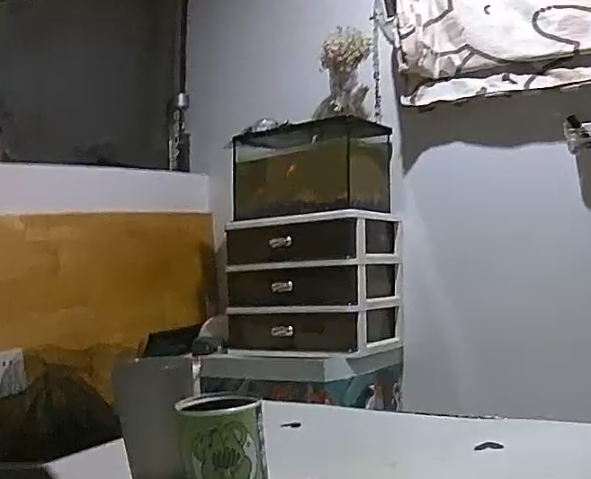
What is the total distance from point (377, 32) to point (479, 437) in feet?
3.58

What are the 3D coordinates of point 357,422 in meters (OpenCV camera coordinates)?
(0.069, 0.210, 0.748)

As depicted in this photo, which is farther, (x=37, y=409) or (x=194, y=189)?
(x=194, y=189)

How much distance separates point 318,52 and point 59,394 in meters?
0.97

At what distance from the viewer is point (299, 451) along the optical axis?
25.41 inches

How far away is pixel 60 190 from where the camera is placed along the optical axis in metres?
1.40

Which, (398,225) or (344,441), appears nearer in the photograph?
(344,441)

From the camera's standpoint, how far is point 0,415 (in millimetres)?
1103

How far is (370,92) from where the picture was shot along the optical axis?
1.50 m

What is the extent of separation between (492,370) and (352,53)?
0.75 m

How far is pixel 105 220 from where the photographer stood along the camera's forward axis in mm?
1497

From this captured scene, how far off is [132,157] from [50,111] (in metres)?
0.28

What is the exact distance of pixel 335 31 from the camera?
1449mm

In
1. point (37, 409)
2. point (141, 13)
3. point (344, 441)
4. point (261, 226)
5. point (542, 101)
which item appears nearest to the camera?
point (344, 441)

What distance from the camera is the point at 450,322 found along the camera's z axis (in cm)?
138.3

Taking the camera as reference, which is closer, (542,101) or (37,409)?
(37,409)

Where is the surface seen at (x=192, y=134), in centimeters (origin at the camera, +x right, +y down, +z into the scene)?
(-28.8, -29.4, 182.5)

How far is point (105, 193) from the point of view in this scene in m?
1.50

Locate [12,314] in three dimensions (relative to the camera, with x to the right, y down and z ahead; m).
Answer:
(-0.577, 0.119, 1.265)

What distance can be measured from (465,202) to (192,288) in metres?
0.72

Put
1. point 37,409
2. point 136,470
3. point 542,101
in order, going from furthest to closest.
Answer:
point 542,101
point 37,409
point 136,470

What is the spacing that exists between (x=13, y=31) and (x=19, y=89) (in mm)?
141

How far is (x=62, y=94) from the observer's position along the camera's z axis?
1495 millimetres
